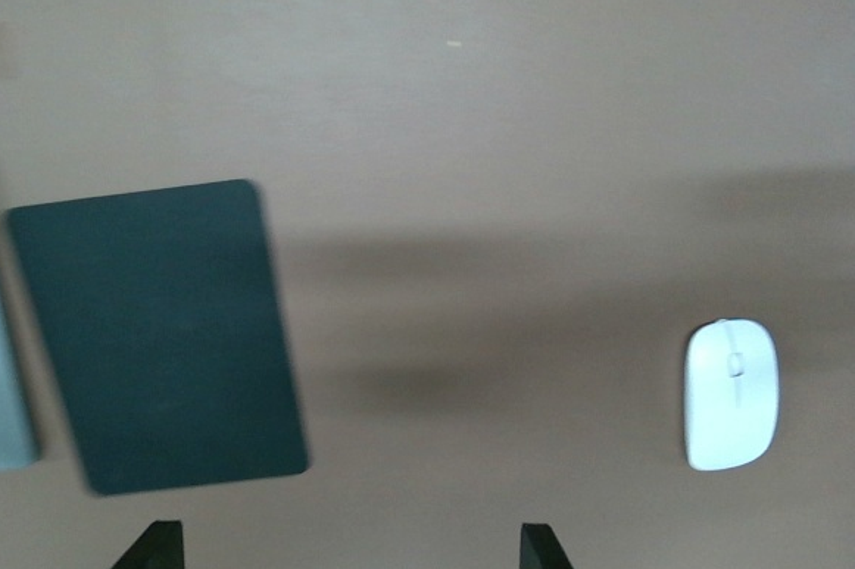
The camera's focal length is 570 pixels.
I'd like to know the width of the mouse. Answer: 65 millimetres
